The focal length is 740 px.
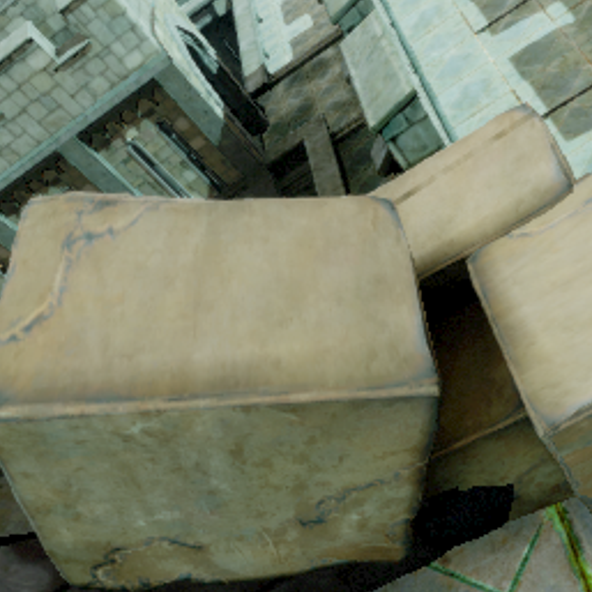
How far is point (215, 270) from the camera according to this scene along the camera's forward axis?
130 cm

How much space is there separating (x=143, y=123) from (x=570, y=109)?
13985mm

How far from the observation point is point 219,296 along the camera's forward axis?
125 cm

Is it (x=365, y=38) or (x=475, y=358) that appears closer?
(x=475, y=358)

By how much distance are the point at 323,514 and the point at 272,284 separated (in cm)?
41

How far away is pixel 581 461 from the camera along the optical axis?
1103 millimetres

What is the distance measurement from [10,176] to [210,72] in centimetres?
620

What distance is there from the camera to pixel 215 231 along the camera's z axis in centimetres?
138

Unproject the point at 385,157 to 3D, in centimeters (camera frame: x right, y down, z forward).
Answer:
(129, -181, 1034)

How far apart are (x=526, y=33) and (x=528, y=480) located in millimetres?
9955

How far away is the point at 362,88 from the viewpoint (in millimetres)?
8965

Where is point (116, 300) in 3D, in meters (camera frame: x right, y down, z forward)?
(-0.27, 0.02, 1.25)

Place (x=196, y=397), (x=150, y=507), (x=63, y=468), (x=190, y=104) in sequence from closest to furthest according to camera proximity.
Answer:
(x=196, y=397)
(x=63, y=468)
(x=150, y=507)
(x=190, y=104)

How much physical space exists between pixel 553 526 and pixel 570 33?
9.49 metres

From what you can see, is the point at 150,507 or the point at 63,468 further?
the point at 150,507

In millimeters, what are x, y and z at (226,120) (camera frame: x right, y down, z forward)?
(-1565, -4353, 20742)

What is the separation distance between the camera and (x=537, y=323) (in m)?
1.20

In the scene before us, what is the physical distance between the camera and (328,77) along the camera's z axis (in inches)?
944

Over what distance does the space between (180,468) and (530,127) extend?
974 millimetres

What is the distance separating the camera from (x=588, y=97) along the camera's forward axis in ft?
28.1

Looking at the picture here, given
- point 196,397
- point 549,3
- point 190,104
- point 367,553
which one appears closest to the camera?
point 196,397

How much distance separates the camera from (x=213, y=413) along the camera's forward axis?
1.10 meters

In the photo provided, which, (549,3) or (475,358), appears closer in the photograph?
(475,358)
